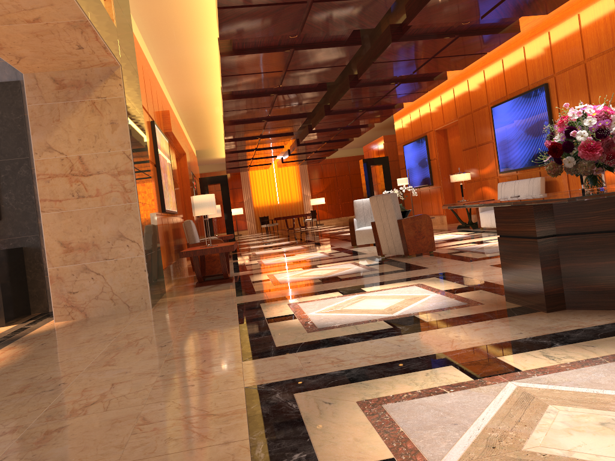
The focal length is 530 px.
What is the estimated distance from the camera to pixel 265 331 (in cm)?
401

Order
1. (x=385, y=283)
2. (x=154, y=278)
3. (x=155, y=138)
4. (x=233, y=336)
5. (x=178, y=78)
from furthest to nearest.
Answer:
1. (x=178, y=78)
2. (x=155, y=138)
3. (x=154, y=278)
4. (x=385, y=283)
5. (x=233, y=336)

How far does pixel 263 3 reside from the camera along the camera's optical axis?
6087 millimetres

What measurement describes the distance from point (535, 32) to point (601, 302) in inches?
306

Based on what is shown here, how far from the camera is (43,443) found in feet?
7.56

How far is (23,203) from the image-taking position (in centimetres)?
675

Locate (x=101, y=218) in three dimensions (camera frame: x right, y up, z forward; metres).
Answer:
(-2.28, -0.10, 5.88)

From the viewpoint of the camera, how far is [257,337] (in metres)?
3.84

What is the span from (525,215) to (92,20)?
3.95 m

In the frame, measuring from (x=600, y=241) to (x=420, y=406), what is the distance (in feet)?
6.18

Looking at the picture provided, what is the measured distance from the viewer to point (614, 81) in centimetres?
793

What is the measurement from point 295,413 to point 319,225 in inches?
1035

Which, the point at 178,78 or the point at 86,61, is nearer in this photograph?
the point at 86,61

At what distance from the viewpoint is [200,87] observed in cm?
1294

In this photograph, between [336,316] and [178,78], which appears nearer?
[336,316]

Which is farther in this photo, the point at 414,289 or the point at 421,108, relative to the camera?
the point at 421,108

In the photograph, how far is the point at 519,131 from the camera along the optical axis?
413 inches

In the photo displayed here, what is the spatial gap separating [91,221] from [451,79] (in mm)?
10139

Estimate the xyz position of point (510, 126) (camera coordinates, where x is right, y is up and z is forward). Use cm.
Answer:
(411, 167, 1080)

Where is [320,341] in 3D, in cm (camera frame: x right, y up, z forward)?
(8, -86, 346)

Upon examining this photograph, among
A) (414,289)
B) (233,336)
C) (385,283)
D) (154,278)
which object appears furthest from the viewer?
(154,278)

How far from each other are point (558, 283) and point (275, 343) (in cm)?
190

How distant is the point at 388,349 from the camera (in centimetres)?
309
